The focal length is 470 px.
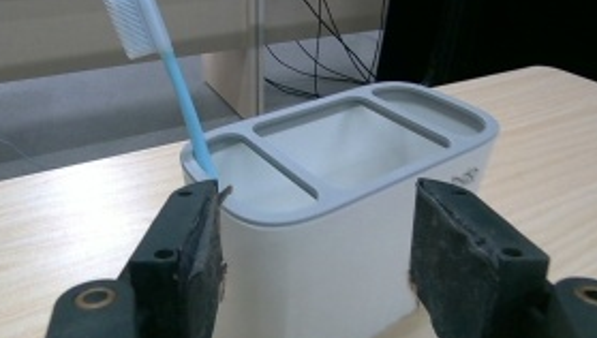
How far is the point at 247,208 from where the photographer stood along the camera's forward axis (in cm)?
16.7

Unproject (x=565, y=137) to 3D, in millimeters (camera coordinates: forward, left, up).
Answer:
(473, -268, 31)

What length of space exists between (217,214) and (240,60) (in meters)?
1.72

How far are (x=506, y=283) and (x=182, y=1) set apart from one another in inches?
60.63

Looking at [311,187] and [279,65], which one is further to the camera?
[279,65]

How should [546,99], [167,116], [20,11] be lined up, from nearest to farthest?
1. [546,99]
2. [20,11]
3. [167,116]

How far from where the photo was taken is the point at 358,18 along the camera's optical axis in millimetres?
1813

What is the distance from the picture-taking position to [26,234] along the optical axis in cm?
31.5

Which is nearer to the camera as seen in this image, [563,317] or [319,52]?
[563,317]

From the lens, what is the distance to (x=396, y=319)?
0.26m

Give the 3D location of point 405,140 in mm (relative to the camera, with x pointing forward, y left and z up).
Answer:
(246, -56, 15)

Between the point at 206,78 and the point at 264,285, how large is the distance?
211.0cm

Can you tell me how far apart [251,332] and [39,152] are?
171.9 centimetres

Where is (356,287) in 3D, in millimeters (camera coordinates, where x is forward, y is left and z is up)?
(203, -25, -52)

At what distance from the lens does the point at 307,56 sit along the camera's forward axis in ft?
7.32

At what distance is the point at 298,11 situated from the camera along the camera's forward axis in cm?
167.0

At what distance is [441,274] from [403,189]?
0.332ft

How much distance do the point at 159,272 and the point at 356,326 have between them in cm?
17.6

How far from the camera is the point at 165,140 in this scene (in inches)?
68.97

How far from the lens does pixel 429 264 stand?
9.6cm

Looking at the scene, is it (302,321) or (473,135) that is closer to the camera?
(302,321)

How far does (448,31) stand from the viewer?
142.3 cm

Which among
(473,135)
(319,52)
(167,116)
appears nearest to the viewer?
(473,135)
